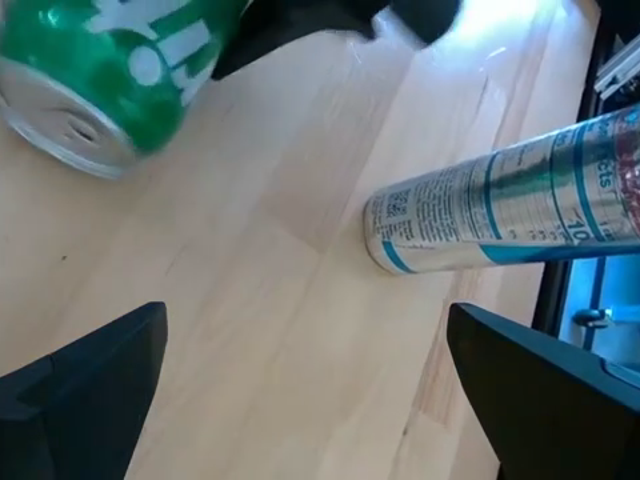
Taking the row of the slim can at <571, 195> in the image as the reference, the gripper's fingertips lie below it.
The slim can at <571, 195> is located 12 centimetres from the end effector's fingertips.
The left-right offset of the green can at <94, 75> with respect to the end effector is 6 centimetres to the left.
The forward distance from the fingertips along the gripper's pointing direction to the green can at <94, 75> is 4 centimetres.
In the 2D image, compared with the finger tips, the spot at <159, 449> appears lower.
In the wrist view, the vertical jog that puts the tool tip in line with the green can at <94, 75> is 6 centimetres up.
